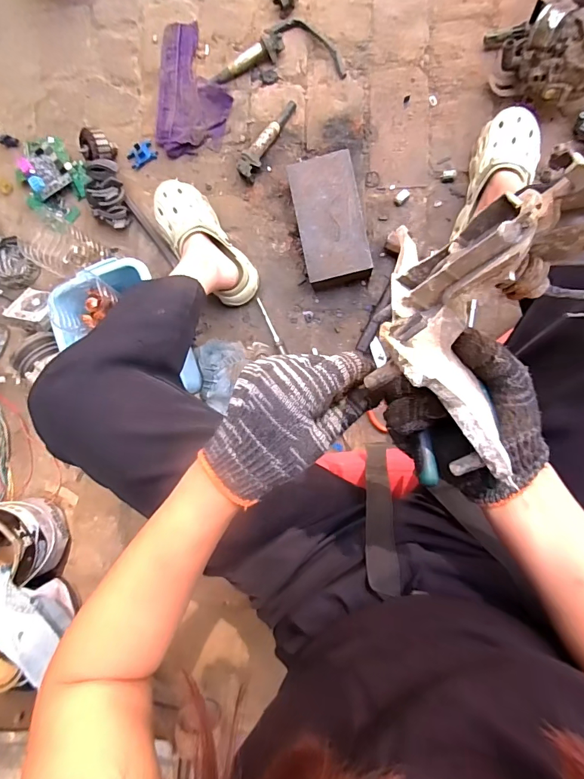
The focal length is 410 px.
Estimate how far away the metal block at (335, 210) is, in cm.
76.9
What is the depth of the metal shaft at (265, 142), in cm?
81.6
